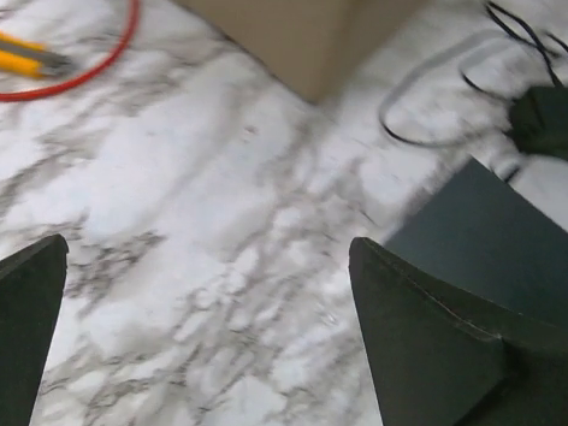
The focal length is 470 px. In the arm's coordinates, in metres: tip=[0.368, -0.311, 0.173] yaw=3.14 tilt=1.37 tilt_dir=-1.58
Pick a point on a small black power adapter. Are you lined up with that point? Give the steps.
Small black power adapter: at (557, 122)
Spot straight below the gripper: (206, 342)
Error right in the image ≈ 0.244 m
Error up in the image ≈ 0.142 m
Image right, in the arm's axes = (cos(yaw), sin(yaw)) = (cos(3.14), sin(3.14)) = (-1.000, 0.002)
Image up, in the arm's axes = (-sin(yaw), cos(yaw)) = (-0.002, -1.000)
Move = error right * image right + error up * image up = 0.244 * (-1.000, 0.002) + 0.142 * (-0.002, -1.000) = (-0.244, -0.142) m
Goal = tip + move = (0.368, -0.311) + (-0.244, -0.142) = (0.124, -0.453) m
Distance to move = sqrt((-0.244)^2 + (-0.142)^2) = 0.282 m
Lined up (within 0.02 m)? 0.282 >= 0.02, so no
